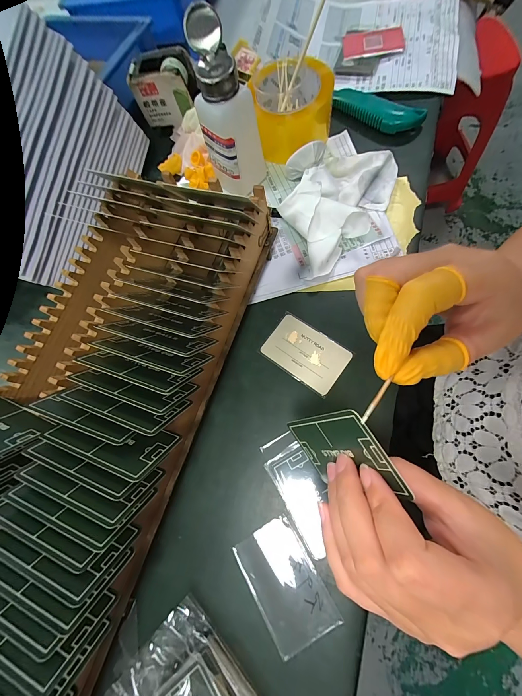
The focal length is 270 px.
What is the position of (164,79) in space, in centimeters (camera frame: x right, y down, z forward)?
(-12.3, -34.2, 34.4)

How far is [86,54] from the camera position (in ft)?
1.383

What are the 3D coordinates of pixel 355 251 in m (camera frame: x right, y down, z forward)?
(0.110, -0.112, 0.315)

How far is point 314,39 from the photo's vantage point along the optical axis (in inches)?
15.99

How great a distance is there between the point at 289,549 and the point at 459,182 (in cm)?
128.8

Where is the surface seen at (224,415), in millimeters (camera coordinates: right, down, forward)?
(-38, 69, 280)

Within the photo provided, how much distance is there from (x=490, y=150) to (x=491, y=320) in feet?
4.892

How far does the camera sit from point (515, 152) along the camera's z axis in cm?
112.4

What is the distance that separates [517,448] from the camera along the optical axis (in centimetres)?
27.0

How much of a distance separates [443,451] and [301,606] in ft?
0.771

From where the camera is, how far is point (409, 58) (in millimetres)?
378

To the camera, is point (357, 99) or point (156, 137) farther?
point (156, 137)

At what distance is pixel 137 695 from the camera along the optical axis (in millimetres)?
214

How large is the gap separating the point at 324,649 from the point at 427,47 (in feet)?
2.331

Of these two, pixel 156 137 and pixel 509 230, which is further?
pixel 509 230

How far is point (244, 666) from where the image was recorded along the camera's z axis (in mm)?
219

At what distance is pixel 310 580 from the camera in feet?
0.755

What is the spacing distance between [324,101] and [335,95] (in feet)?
0.247

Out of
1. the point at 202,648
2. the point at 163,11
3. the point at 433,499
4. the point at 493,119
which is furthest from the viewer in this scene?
the point at 493,119

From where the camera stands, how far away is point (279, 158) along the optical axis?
15.16 inches

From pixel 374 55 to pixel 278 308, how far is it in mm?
399

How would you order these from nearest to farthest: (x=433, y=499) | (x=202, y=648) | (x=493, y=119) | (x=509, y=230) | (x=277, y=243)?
(x=433, y=499)
(x=202, y=648)
(x=277, y=243)
(x=493, y=119)
(x=509, y=230)

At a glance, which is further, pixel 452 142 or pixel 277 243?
pixel 452 142
